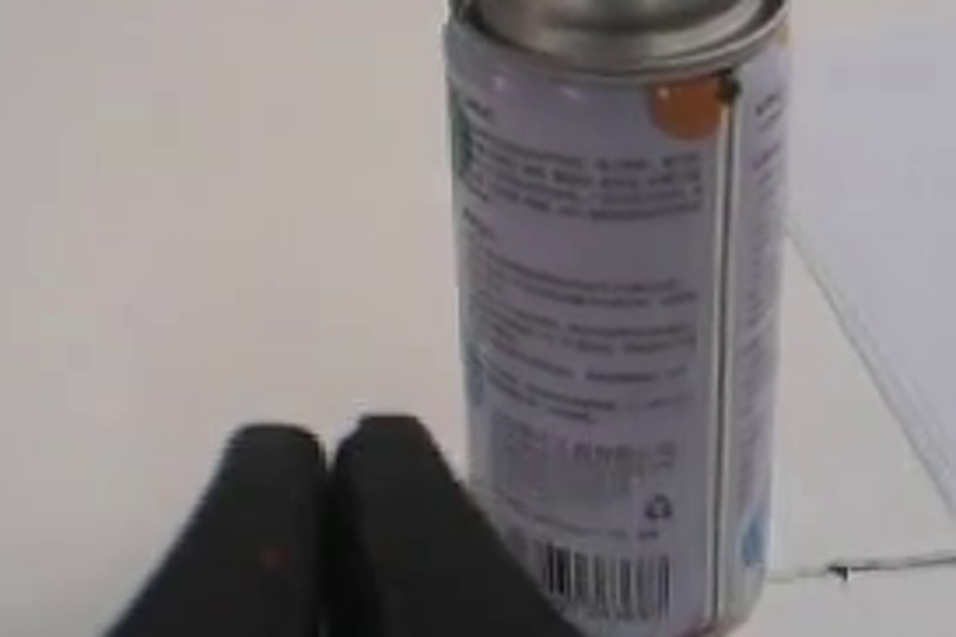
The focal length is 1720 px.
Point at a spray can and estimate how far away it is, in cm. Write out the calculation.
Position in the image: (618, 36)
Opposite edges: (456, 224), (782, 224)
Apparent size = 782 - 456 = 326 px
True size ≈ 5.6 cm
Depth = focal length · true size / apparent size = 1720 · 5.6 / 326 = 29.5 cm
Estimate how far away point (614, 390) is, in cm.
30.4
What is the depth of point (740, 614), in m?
0.346
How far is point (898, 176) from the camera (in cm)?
47.7
